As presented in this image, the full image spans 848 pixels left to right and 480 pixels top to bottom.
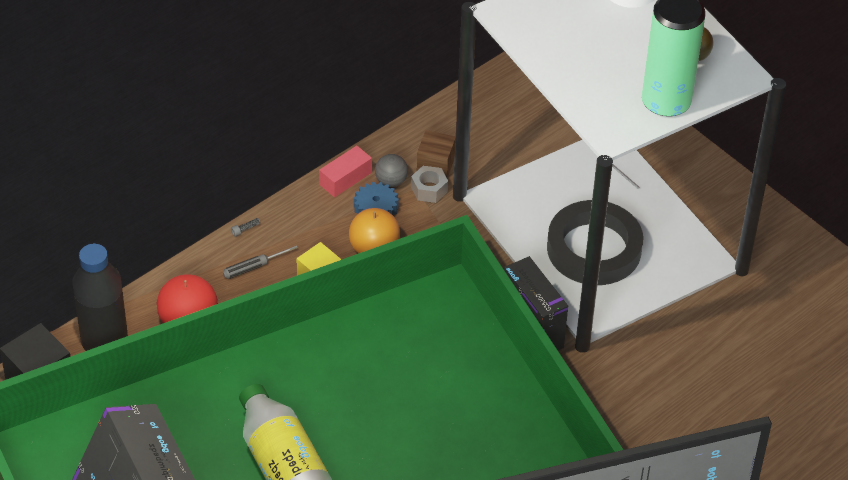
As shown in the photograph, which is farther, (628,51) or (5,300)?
(5,300)

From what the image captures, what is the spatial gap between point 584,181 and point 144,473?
0.751 meters

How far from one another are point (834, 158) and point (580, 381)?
1227 millimetres

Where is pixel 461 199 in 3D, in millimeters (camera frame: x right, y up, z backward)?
(45, 48, -2755)

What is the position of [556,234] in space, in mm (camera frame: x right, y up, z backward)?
(154, 6, -2689)

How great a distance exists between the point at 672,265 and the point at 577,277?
116mm

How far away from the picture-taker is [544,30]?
250.6cm

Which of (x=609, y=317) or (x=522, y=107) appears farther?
(x=522, y=107)

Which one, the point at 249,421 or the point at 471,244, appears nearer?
the point at 249,421

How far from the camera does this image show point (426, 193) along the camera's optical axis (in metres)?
2.743

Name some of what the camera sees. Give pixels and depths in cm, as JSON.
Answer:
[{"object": "bottle", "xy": [98, 299], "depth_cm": 251.4}, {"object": "can", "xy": [673, 56], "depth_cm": 235.4}]

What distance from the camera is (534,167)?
2789 millimetres

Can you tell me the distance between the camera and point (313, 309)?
8.605 feet

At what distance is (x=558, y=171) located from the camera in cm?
278.6

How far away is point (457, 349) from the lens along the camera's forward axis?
8.557ft

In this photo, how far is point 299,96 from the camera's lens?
3.741 metres

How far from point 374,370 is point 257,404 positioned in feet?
0.528

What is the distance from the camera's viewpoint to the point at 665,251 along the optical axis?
8.881 ft
